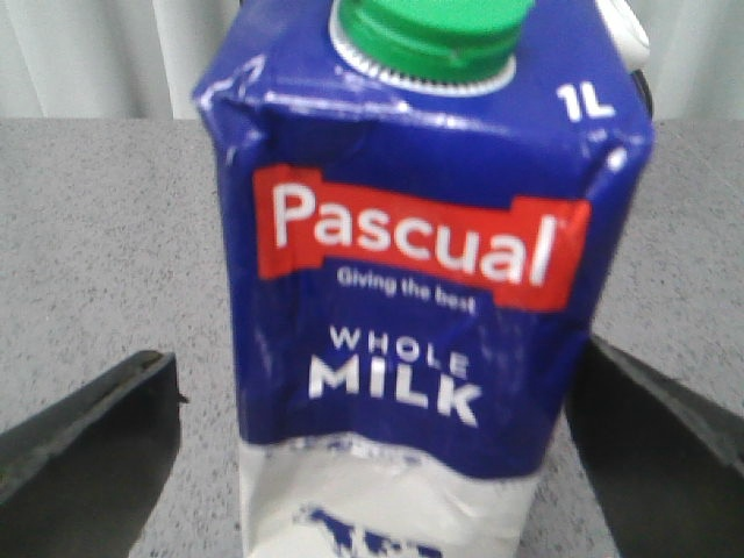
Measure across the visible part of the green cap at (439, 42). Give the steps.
True size ≈ 2.6 cm
Edge pixels: (351, 42), (516, 42)
Size in pixels = 516 - 351 = 165 px
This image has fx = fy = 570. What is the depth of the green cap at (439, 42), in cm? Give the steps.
Distance from the camera = focal length · true size / size in pixels = 570 · 2.6 / 165 = 9.0 cm
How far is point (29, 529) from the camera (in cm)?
6.1
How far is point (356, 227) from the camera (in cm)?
9.8
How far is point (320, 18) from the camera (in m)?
0.100
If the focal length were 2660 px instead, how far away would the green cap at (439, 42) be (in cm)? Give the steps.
Distance from the camera = focal length · true size / size in pixels = 2660 · 2.6 / 165 = 41.9 cm
